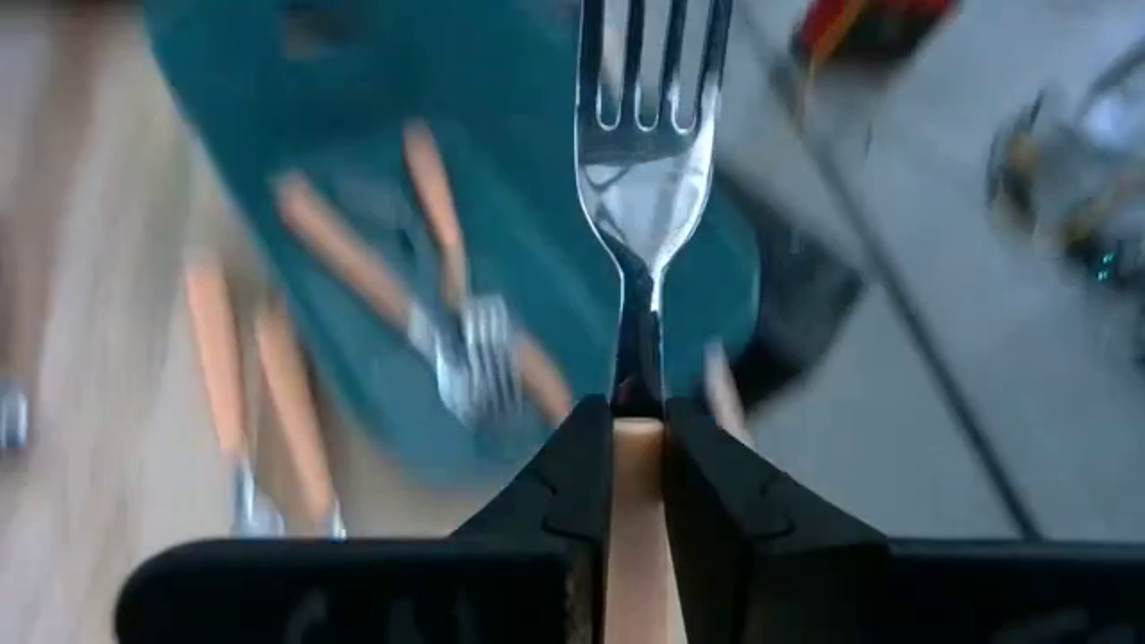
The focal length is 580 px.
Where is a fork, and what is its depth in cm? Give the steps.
Position in the image: (641, 160)
Opposite edges: (581, 201), (702, 209)
Span in the image = sqrt((702 - 581)^2 + (209 - 201)^2) = 121 px
Real span ≈ 1.9 cm
Distance from the camera = focal length * real span / span in the image = 580 * 1.9 / 121 = 9.1 cm
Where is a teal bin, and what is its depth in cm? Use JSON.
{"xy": [299, 77], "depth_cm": 32.2}
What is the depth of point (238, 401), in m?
0.283
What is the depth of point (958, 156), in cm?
207.5
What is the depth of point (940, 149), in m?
2.066
